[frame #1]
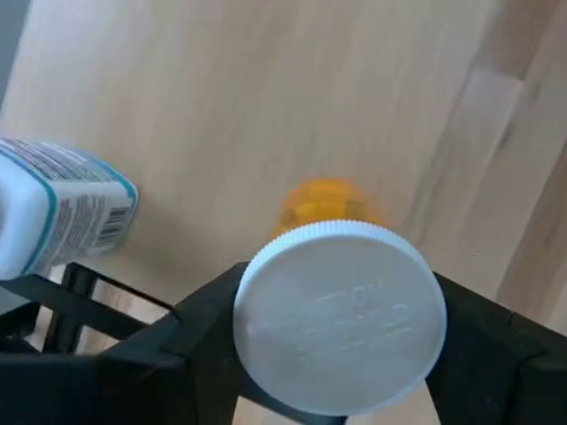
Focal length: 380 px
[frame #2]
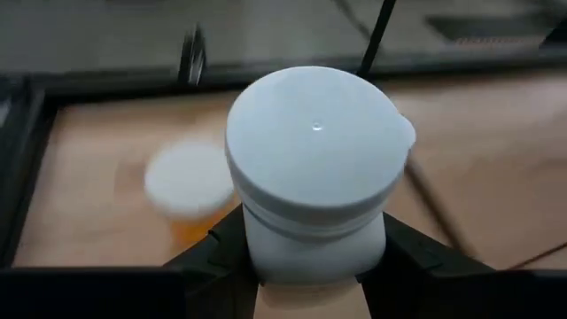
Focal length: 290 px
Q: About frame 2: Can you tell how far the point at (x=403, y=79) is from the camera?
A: approximately 35 centimetres
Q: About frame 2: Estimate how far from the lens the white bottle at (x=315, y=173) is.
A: approximately 6 centimetres
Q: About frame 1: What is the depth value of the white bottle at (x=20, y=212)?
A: approximately 12 centimetres
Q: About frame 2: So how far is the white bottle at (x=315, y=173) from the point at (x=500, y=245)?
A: approximately 24 centimetres
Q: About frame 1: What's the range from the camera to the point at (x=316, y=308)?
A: approximately 8 centimetres
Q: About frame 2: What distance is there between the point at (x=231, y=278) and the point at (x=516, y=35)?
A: approximately 326 centimetres
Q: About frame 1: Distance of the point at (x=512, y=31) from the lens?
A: approximately 28 centimetres
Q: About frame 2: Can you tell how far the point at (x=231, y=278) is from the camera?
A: approximately 6 centimetres
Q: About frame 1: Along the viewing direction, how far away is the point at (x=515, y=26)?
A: approximately 27 centimetres
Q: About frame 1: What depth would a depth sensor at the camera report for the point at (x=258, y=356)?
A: approximately 9 centimetres
